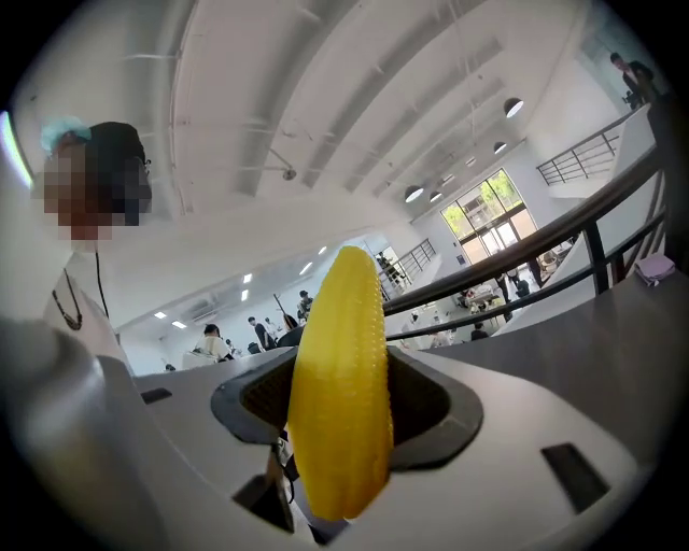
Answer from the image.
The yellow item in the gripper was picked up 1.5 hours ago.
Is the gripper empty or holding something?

The gripper is holding something.

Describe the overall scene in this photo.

A wide, fisheye view shows a bright indoor hall with a white ceiling, hanging lamps and tall windows. A yellow object is held up close to the camera by dark gripper jaws. Several people are in the background, and dark railings run along the right side.

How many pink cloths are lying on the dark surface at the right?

There is one pink cloth there.

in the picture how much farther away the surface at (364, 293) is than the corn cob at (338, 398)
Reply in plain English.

From the viewpoint, the surface at (364, 293) is farther than the corn cob at (338, 398) by approximately 0.036 metres.

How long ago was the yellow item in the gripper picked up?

1.5 hours ago.

